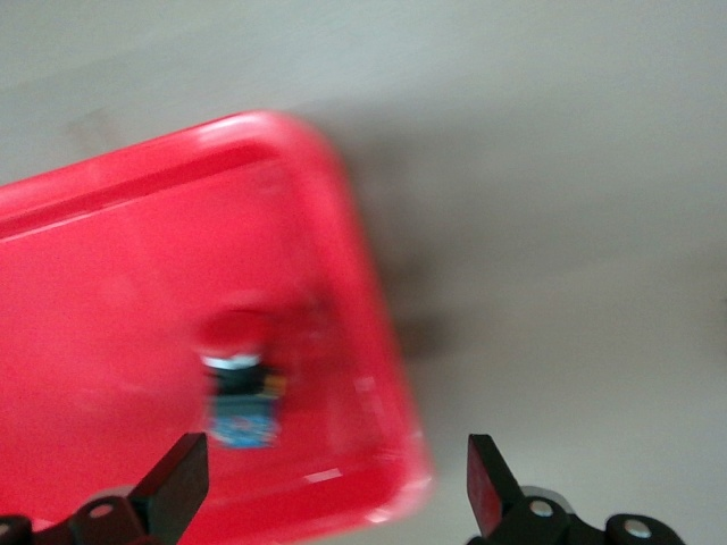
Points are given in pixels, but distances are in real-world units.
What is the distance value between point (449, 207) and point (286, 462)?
0.220 meters

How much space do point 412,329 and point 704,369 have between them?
0.215 metres

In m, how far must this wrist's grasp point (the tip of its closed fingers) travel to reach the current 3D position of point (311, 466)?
0.185

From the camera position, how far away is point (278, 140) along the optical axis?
0.229 meters

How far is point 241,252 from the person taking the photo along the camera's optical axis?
0.260m

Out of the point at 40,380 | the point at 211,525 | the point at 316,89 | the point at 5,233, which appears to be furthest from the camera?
the point at 211,525

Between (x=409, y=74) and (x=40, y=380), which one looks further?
(x=40, y=380)

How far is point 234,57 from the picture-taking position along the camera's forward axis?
0.218m

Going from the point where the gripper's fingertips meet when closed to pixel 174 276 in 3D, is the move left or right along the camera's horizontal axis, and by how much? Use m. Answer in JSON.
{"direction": "left", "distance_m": 0.106}

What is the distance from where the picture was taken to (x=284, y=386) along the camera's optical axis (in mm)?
299

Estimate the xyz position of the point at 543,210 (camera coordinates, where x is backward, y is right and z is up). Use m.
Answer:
(-0.260, 0.105, 0.040)

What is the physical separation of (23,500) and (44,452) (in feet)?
0.167

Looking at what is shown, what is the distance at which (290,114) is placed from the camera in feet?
0.755

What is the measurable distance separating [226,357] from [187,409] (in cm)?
7.0

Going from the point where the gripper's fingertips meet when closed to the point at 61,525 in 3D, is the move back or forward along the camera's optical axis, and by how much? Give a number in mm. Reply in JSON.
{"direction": "back", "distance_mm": 59}

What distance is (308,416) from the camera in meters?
0.311

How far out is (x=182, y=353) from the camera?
0.286m

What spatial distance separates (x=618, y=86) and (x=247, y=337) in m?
0.253

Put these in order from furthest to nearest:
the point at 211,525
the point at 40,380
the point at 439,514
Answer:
the point at 439,514 > the point at 211,525 > the point at 40,380

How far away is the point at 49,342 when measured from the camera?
0.277 meters

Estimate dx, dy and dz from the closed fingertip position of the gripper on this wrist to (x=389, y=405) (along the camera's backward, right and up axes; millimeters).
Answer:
(-117, 24, -20)

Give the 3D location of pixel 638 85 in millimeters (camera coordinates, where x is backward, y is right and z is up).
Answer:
(-234, 146, 103)

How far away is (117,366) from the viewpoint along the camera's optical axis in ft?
0.942

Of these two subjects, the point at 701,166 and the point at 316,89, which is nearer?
the point at 316,89

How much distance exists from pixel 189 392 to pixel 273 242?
125mm

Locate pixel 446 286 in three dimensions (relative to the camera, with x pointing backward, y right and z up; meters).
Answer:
(-0.277, 0.050, -0.006)

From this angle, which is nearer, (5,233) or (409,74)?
(409,74)
